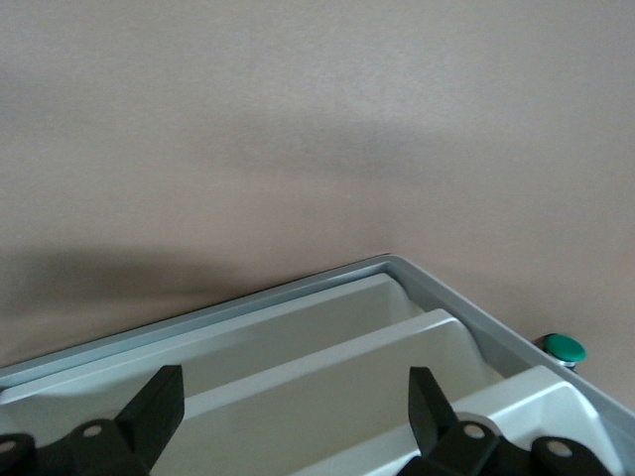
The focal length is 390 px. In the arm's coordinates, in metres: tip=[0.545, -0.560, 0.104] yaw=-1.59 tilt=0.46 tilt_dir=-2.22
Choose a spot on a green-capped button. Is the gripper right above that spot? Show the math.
Green-capped button: pixel (561, 346)
Spot straight below the gripper: (244, 283)
Gap right in the picture ~ 0.312 m
Gap up in the picture ~ -0.126 m
Picture right, in the arm's axes = (cos(yaw), sin(yaw)) = (cos(-1.59), sin(-1.59)) = (-0.019, -1.000)
Picture up, in the arm's axes = (-sin(yaw), cos(yaw)) = (1.000, -0.019)
Move = gap right * picture right + gap up * picture up = 0.312 * (-0.019, -1.000) + (-0.126) * (1.000, -0.019) = (-0.132, -0.310) m
New position = tip + move = (0.545, -0.560) + (-0.132, -0.310) = (0.413, -0.870) m
Length of the move = sqrt((-0.132)**2 + (-0.310)**2) = 0.337 m
Lined up (within 0.02 m)? 0.337 >= 0.02, so no
